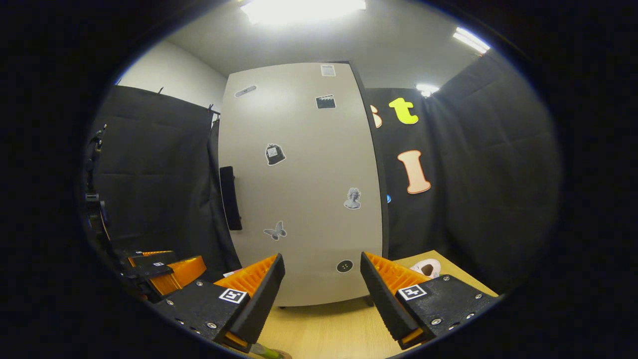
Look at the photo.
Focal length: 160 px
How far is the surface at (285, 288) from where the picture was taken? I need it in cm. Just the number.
29.3
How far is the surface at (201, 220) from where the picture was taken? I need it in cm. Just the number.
76.5
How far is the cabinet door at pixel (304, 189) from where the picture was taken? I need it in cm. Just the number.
30.8
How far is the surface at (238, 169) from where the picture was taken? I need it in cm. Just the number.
28.8
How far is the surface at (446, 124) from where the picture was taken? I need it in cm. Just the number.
69.2
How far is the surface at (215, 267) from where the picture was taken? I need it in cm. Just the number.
69.0
